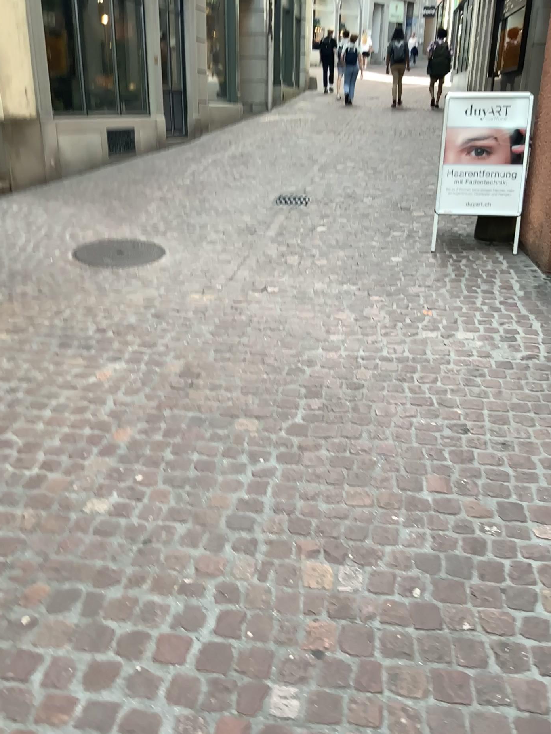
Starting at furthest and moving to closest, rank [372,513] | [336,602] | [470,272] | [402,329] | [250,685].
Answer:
[470,272], [402,329], [372,513], [336,602], [250,685]

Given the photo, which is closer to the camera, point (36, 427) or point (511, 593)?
point (511, 593)

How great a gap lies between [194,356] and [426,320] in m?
1.41

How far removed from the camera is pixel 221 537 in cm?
220

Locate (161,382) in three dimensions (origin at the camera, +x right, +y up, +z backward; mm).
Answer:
(-576, -79, -3211)

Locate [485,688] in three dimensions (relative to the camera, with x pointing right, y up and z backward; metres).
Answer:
(0.54, -0.83, -1.65)

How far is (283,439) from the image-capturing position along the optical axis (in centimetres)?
274

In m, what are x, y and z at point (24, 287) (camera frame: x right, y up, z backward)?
(-1.75, 0.56, -4.43)

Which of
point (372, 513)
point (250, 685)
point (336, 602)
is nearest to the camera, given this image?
point (250, 685)

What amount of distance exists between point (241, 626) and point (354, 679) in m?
0.35

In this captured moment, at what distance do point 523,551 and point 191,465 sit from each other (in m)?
1.27

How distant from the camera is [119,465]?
2.58 metres

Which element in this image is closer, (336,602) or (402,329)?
(336,602)

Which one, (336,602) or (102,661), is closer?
(102,661)

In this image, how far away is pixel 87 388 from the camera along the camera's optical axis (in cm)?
315

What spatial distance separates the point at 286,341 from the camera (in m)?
3.64

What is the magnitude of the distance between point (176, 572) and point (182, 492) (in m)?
0.42

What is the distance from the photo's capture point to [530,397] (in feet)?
9.76

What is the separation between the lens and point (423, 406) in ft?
9.63

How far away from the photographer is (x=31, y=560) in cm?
212

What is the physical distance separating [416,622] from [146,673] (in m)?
0.77

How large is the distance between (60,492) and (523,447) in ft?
6.09

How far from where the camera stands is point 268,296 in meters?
4.30
